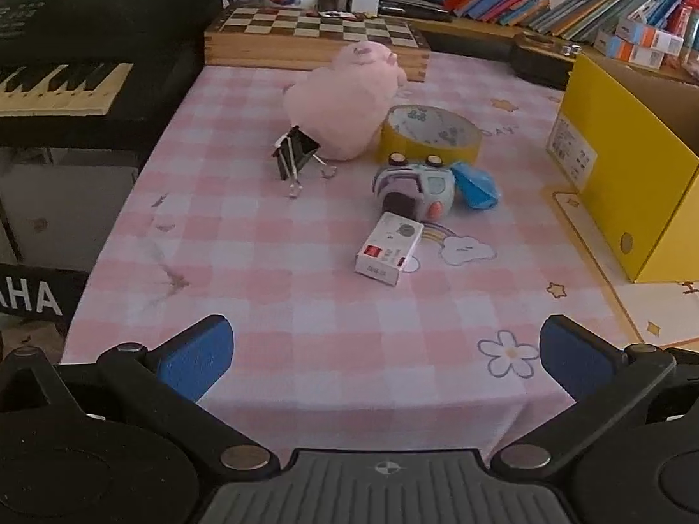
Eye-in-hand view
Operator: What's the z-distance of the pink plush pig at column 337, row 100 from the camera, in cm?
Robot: ~37.6 centimeters
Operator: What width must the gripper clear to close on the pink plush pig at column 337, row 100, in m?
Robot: ~0.097 meters
